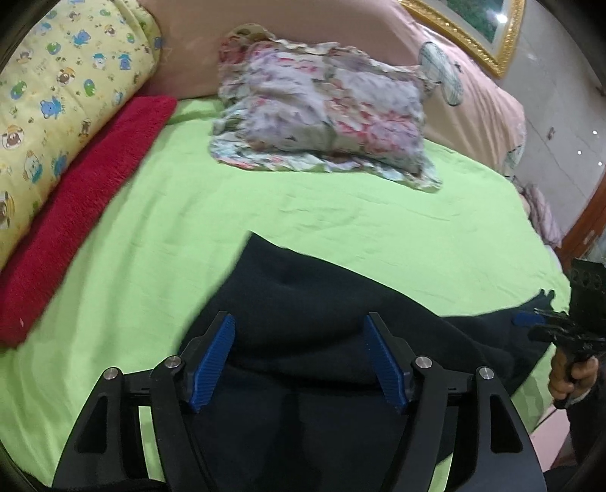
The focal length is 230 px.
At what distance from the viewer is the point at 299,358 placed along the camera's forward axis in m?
0.169

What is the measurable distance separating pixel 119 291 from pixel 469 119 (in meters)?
0.909

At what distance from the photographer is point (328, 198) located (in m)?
0.336

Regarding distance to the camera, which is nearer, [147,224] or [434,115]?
[147,224]

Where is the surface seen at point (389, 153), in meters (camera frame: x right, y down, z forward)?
(0.179, -0.197, 0.404)

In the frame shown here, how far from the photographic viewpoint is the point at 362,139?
1.219ft

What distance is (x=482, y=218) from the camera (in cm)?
44.2

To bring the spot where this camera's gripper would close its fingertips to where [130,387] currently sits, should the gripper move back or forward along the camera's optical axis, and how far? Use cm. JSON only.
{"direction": "back", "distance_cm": 7.1}

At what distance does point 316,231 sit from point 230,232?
0.105 meters

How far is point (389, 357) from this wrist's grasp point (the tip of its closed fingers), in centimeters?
6.2

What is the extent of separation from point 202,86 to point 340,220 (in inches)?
15.49

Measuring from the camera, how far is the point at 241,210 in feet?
0.924

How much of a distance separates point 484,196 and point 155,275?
77.4 centimetres

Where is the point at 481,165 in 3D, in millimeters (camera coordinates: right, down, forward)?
(655, -319, 601)

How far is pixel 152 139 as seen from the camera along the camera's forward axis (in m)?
0.300

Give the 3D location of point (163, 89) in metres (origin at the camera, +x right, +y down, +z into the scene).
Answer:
(-0.279, -0.343, 0.334)

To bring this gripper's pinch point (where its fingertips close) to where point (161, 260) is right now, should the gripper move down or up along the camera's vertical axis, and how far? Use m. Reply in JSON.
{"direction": "up", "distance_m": 0.028}

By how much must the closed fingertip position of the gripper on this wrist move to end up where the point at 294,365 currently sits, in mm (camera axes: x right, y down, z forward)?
(-3, 50, 35)

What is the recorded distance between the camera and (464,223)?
1.374 ft

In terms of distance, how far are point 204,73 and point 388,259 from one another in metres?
0.483

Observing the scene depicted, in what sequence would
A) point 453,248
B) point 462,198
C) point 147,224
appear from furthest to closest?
point 462,198
point 453,248
point 147,224

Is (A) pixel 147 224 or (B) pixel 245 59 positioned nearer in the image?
(A) pixel 147 224

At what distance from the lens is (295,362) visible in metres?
0.167

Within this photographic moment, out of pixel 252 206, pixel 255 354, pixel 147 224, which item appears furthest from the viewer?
pixel 252 206

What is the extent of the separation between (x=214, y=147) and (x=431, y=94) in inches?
21.37

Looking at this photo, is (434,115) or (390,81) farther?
(434,115)

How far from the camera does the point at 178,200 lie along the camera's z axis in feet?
0.862
